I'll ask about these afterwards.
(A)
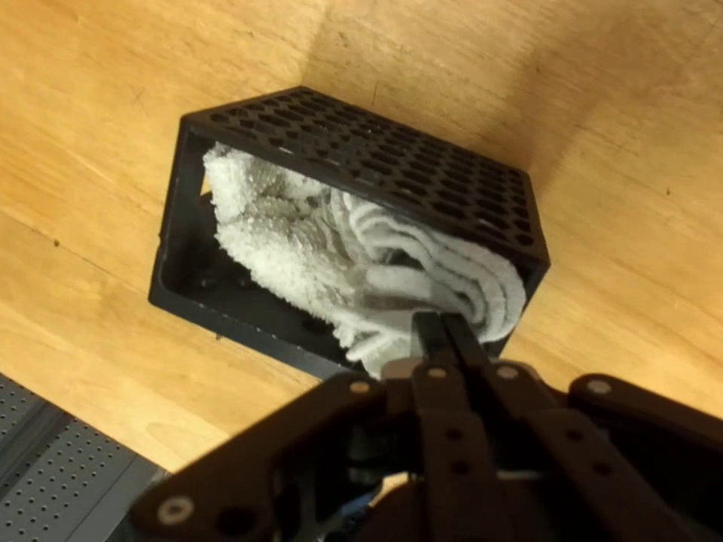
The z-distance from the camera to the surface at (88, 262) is three hundred ninety-three millimetres.
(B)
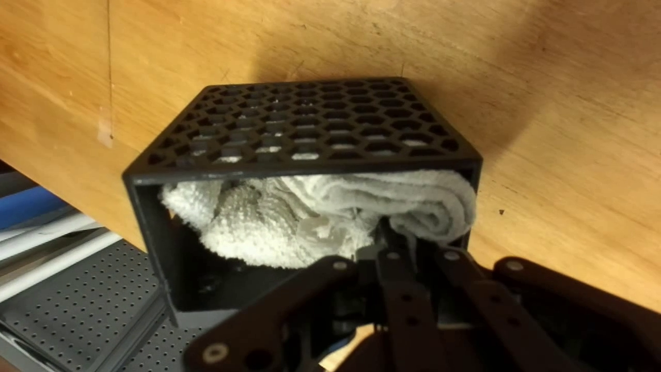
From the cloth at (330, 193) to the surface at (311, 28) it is one hundred fifty-four millimetres.
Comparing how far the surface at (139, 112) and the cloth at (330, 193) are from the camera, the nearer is the cloth at (330, 193).
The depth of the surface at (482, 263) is three hundred three millimetres.
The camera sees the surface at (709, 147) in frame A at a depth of two hundred seventy-seven millimetres.
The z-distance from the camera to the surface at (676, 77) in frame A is two hundred sixty-nine millimetres.
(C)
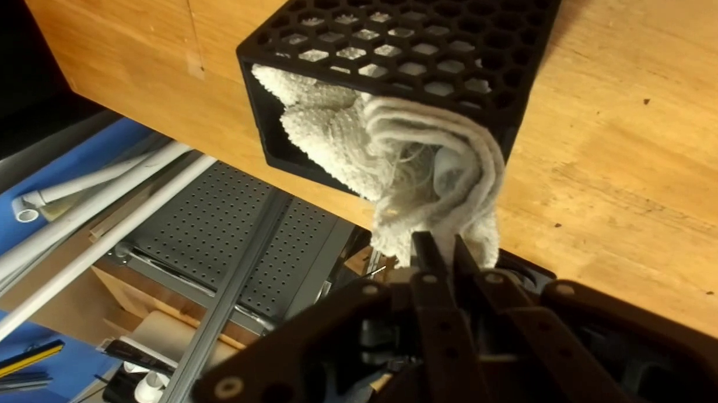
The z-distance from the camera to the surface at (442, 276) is one hundred thirty-one millimetres.
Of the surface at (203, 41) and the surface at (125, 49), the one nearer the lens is the surface at (203, 41).
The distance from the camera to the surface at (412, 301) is one hundred fifteen millimetres.
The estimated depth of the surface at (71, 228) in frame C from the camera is eight hundred twenty-three millimetres.
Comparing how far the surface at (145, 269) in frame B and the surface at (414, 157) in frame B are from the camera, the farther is the surface at (145, 269) in frame B.
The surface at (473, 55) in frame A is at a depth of two hundred eighty-four millimetres.
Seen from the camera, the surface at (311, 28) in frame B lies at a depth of two hundred sixty-six millimetres.
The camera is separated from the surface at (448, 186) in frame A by two hundred thirty millimetres.
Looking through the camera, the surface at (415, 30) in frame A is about two hundred eighty-five millimetres away.
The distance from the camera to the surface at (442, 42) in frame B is two hundred thirty-eight millimetres.
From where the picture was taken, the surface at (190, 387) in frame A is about four hundred seventeen millimetres away.
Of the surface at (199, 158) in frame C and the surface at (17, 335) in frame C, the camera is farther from the surface at (17, 335) in frame C.
